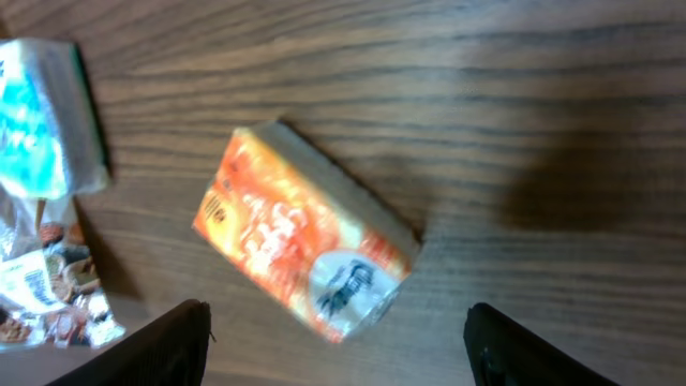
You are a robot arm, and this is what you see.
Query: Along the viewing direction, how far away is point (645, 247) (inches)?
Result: 3.9 in
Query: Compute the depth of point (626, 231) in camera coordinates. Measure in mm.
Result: 100 mm
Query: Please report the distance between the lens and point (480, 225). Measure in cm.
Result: 11.6 cm
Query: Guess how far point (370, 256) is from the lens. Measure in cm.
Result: 10.8 cm
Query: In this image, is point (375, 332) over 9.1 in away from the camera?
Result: no
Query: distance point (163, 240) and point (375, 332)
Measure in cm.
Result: 12.4 cm
